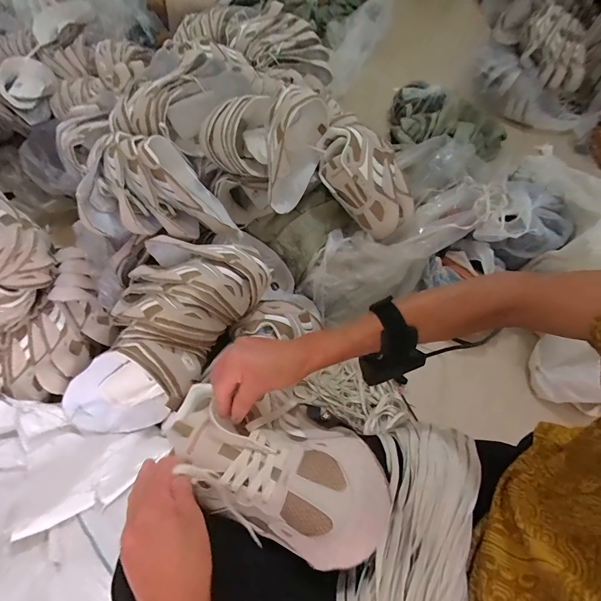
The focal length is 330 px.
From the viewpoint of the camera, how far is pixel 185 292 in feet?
1.984

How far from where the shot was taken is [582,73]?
1424mm

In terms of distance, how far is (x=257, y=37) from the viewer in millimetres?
994

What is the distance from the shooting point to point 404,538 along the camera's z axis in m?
0.310

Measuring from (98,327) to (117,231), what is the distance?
217 millimetres

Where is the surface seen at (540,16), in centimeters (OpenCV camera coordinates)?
(113.2, -133.6, 153.4)

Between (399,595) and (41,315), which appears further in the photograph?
(41,315)

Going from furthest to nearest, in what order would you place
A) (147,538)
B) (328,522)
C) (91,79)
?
(91,79) > (328,522) > (147,538)

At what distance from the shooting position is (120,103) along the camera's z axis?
713mm

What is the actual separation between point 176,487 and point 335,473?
13.8cm

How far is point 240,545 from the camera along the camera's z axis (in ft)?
0.999

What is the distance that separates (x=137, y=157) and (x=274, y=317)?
1.382 ft

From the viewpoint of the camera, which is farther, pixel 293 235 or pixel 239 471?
pixel 293 235

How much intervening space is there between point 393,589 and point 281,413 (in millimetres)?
189

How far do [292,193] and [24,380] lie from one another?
700mm

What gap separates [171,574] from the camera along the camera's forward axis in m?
0.224

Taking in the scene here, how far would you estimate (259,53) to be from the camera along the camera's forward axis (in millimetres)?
1025

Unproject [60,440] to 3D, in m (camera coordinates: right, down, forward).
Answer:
(-0.480, 0.280, 0.651)

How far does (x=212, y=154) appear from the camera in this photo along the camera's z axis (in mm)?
767

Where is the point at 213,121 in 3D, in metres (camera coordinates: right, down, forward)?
(-0.196, -0.405, 0.738)

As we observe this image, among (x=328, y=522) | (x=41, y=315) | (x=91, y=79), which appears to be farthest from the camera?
(x=91, y=79)

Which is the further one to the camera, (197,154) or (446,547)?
(197,154)

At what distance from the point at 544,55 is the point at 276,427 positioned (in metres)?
1.841
